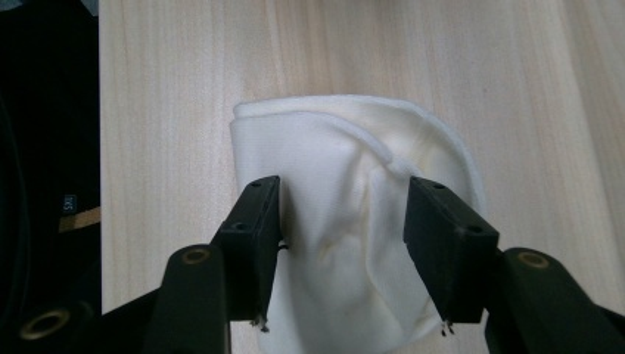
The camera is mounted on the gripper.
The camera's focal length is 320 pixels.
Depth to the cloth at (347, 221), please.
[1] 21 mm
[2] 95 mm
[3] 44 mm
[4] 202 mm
2
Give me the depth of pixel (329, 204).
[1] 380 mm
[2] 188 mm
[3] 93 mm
3
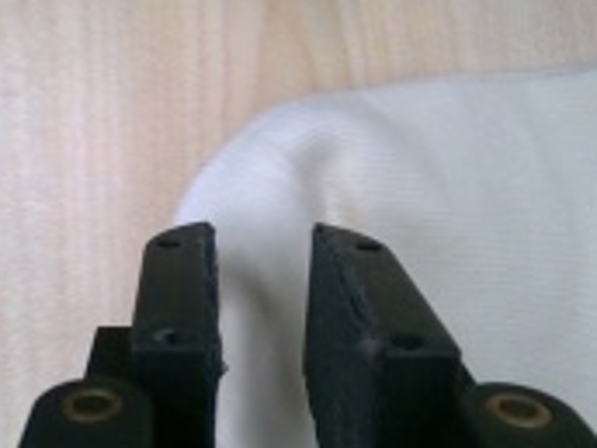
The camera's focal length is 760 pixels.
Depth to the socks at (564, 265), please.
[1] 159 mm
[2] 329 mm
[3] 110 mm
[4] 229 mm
1
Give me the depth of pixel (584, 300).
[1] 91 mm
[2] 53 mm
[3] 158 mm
3
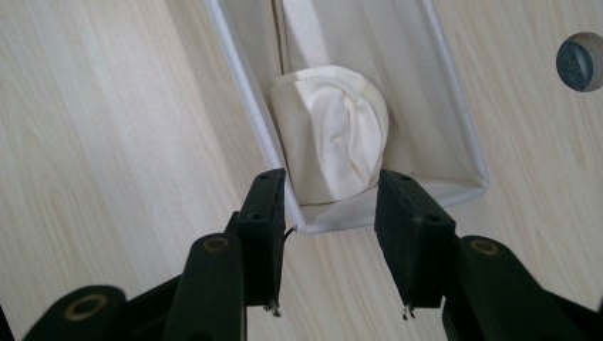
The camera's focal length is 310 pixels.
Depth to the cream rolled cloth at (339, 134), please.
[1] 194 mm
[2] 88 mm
1
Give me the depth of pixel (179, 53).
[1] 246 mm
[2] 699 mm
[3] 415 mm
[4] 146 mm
1
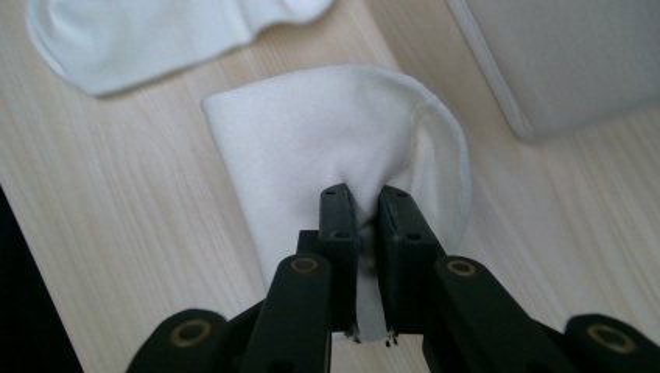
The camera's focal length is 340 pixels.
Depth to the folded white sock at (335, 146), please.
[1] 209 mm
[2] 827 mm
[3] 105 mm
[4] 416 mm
3
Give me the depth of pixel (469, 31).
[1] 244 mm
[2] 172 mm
2
